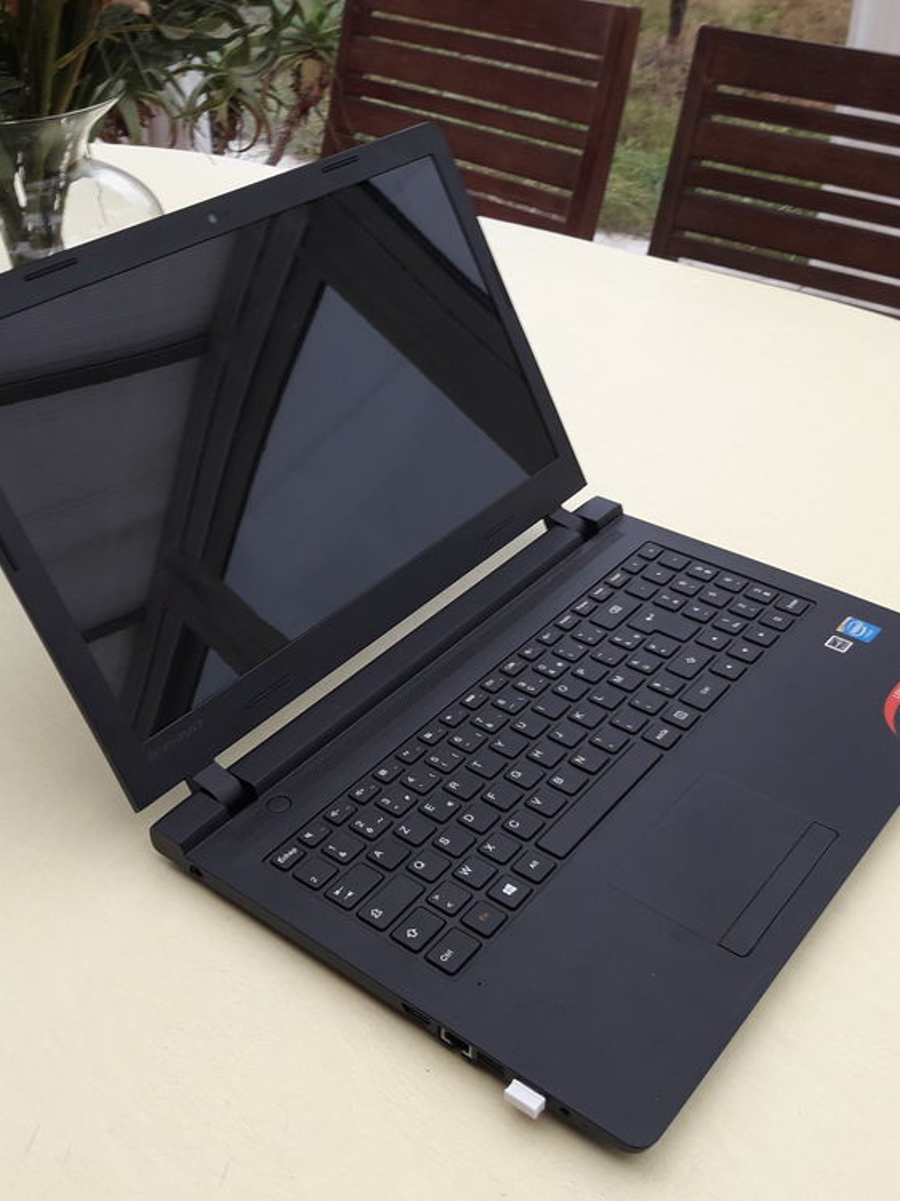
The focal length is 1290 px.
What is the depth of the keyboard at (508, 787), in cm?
66.9
